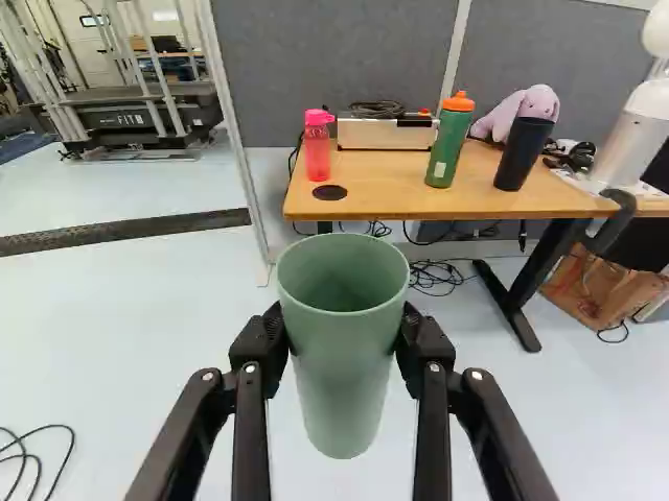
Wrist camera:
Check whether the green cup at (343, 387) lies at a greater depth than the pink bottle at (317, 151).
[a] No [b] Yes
[a] No
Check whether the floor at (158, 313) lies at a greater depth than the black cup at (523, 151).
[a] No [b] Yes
[b] Yes
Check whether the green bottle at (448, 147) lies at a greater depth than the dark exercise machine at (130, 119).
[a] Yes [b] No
[b] No
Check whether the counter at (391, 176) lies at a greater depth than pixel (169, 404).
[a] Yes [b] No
[b] No
